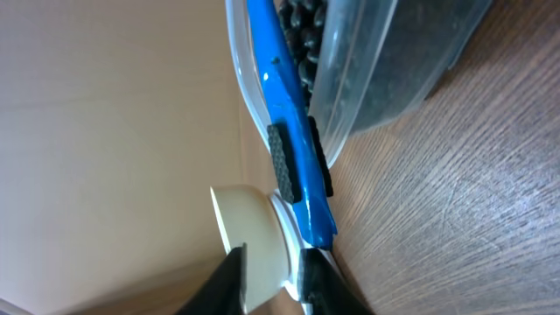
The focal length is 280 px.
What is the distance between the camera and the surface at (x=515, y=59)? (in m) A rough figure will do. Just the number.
0.10

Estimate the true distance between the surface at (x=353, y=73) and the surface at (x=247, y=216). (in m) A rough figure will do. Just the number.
0.26

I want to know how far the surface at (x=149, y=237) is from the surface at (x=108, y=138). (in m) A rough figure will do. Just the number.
0.40

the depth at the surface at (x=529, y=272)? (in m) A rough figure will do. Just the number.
0.11

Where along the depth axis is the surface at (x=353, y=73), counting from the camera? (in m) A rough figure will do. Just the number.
0.08

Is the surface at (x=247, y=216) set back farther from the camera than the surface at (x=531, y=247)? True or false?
True.

